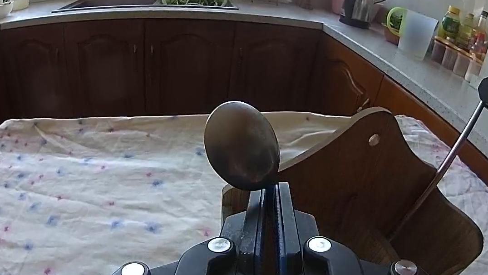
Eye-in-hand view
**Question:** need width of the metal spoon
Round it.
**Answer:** Roughly 3cm.

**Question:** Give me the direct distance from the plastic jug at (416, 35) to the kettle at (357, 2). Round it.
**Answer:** Roughly 40cm.

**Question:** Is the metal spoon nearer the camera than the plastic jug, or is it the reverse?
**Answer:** The metal spoon.

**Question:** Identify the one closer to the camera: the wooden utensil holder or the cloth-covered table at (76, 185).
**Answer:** The wooden utensil holder.

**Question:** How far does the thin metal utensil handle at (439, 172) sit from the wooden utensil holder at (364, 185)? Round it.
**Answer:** Roughly 6cm.

